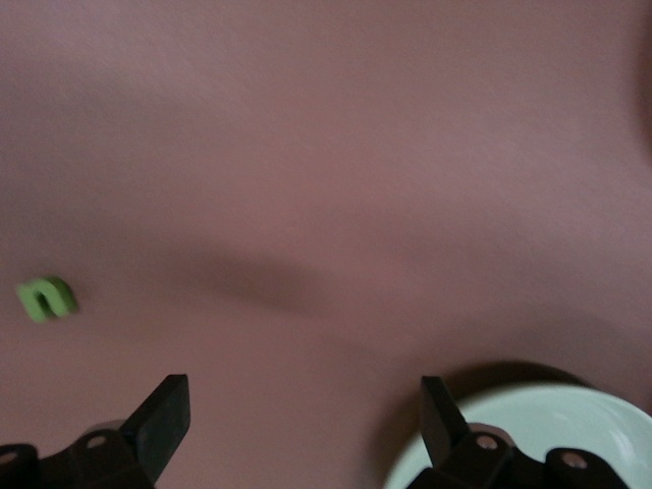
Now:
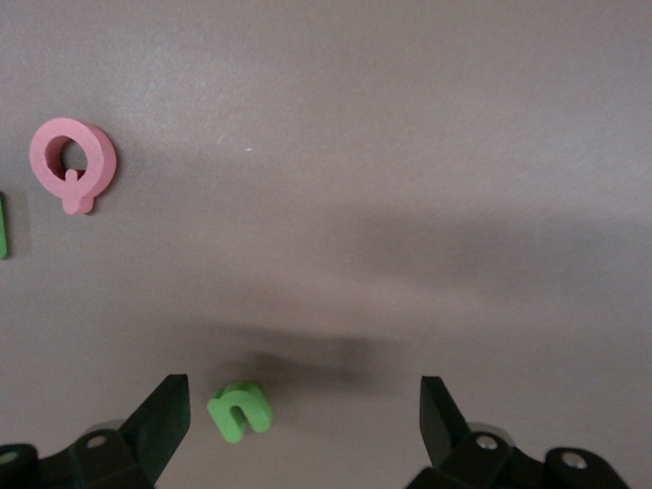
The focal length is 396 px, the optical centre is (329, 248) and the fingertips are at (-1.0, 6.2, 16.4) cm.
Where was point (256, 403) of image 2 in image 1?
[57, 294]
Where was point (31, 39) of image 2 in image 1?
out of view
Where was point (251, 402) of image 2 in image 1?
[52, 293]
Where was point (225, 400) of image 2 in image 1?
[31, 287]
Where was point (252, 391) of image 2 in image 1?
[56, 285]
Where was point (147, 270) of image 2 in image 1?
out of view
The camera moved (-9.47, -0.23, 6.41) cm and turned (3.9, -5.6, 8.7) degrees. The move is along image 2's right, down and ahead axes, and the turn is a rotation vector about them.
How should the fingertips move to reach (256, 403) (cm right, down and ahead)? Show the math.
Match in image 1: (57, 294)
Lens distortion: small
Without the rotation = (57, 294) rotated by (-3.9, 5.6, -8.7) degrees = (119, 354)
Parallax in x = 119 - 256 = -137 px
Pixels from centre = 119 - 329 = -210 px
Depth = (focal length × move right - pixels from centre × move ahead) / parallax = (396 × (-9.47) - (-210) × 6.41) / (-137) = (-3750.12 - (-1346.1)) / (-137) = -2404.02 / (-137) = 17.5 cm
Right of the camera = (x - centre x) × depth / focal length = (256 - 329) × 17.5 / 396 = -3.2 cm
Down from the camera = (y - centre y) × depth / focal length = (403 - 248) × 17.5 / 396 = 6.8 cm
From the fingertips = (right, down, depth) - fingertips = (-3.2, 6.8, 17.5) - (-1.0, 6.2, 16.4) = (-2.2, 0.6, 1.1) cm
Between the fingers? maybe
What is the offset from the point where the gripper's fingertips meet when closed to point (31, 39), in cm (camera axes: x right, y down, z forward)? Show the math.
Match in image 1: out of view, so can't triangulate
Depth ≈ 16.1 cm
Right of the camera = (x - centre x) × depth / focal length = (31 - 329) × 16.1 / 396 = -12.1 cm
Down from the camera = (y - centre y) × depth / focal length = (39 - 248) × 16.1 / 396 = -8.5 cm
From the fingertips = (right, down, depth) - fingertips = (-12.1, -8.5, 16.1) - (-1.0, 6.2, 16.4) = (-11.1, -14.7, -0.3) cm
Between the fingers? no
